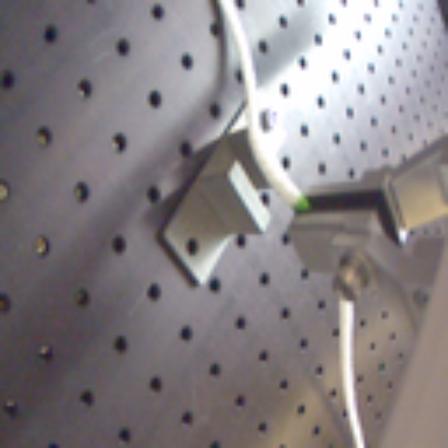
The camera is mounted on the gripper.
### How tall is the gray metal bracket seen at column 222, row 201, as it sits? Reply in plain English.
Its top is 0.029m up.

